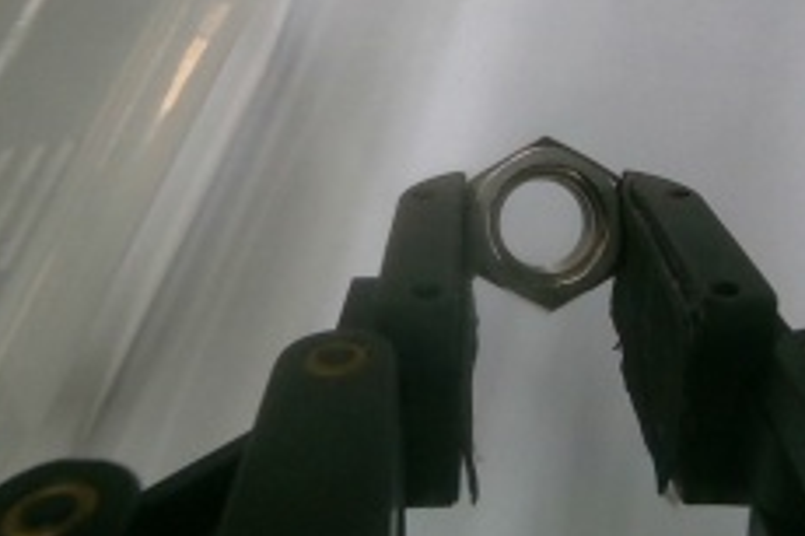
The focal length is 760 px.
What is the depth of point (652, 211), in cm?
8.6
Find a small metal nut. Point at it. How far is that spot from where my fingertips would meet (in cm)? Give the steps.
Where the fingertips would meet: pixel (537, 240), depth ≈ 11.4 cm
Small metal nut: pixel (547, 162), depth ≈ 9.3 cm
Forward = object depth − fingertip depth = 9.3 − 11.4 = -2.1 cm
Right of the fingertips ≈ 0.0 cm
Down from the fingertips ≈ -1.1 cm
Total distance = √(forward² + right² + down²) = √((-2.1)² + 0.0² + (-1.1)²) = 2.4 cm
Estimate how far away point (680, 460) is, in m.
0.071
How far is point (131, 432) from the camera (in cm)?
15.6
